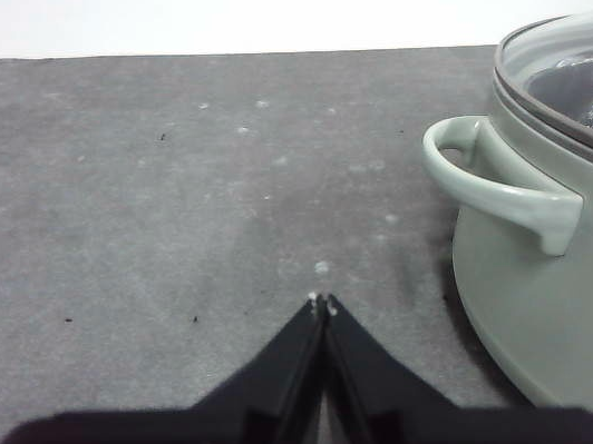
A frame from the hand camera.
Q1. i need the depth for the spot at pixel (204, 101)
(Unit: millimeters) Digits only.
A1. 579

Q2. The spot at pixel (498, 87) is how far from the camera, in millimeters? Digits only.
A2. 209

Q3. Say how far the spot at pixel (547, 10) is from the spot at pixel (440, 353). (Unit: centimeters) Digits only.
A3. 62.7

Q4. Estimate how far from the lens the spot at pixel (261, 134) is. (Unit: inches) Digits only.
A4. 19.7

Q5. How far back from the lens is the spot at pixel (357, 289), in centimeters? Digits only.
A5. 31.1

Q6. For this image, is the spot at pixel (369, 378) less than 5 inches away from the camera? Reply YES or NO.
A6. YES

